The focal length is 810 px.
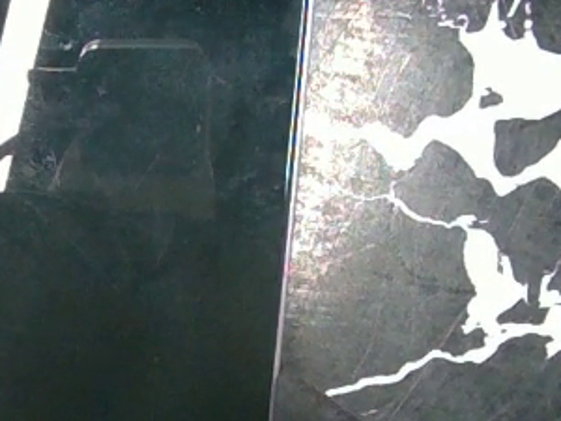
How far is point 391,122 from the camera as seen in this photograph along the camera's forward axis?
154mm

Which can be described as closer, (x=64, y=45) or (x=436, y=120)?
(x=64, y=45)

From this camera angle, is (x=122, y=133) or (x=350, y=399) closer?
(x=122, y=133)

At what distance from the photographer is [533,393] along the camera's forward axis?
0.166 meters

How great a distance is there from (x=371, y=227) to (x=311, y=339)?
2.3 cm

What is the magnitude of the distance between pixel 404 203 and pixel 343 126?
18 mm

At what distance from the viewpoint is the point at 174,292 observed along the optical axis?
5.64 inches

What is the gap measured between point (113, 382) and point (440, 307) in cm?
6.2

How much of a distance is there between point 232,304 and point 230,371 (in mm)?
12

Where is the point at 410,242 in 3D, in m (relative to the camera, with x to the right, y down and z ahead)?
(0.023, 0.006, 0.157)

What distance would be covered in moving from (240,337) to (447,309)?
4.0 centimetres

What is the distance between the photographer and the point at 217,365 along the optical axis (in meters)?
0.146

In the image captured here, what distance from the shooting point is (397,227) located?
0.513 feet

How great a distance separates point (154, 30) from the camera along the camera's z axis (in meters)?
0.136

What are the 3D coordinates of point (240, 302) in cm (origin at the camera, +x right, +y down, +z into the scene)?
(-0.7, 1.6, 14.6)

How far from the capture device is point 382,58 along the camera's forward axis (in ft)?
0.501

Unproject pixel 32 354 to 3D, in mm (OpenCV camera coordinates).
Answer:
(-44, 26, 139)

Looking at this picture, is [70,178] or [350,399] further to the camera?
[350,399]

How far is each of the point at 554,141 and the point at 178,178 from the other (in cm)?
6.8

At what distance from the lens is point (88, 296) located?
14.0 cm

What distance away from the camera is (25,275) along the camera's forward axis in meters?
0.137
